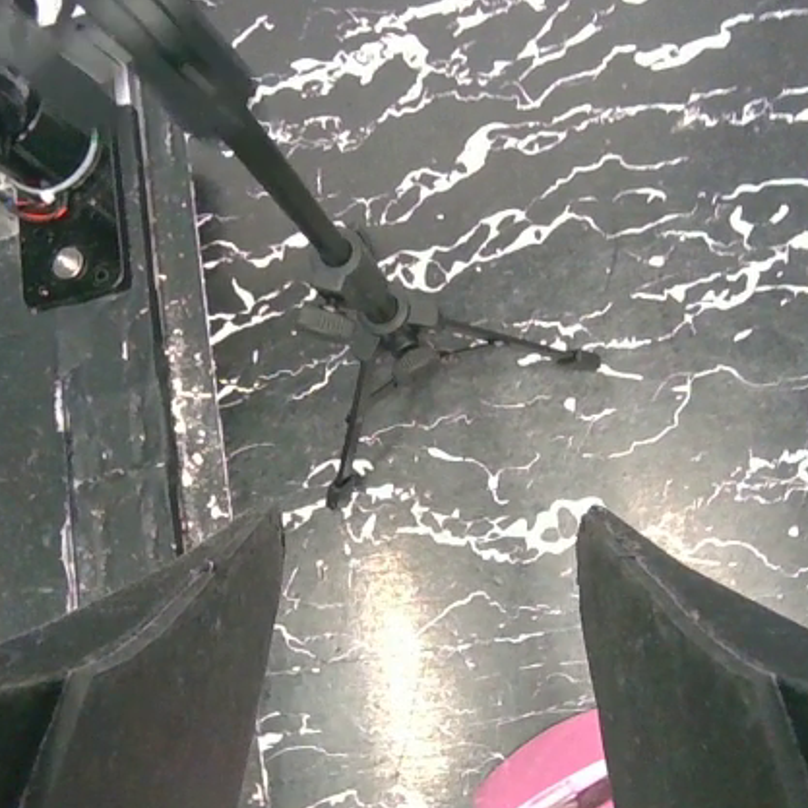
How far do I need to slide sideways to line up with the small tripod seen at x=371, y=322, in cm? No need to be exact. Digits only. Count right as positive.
-3
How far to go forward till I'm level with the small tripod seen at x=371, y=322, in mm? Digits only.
169
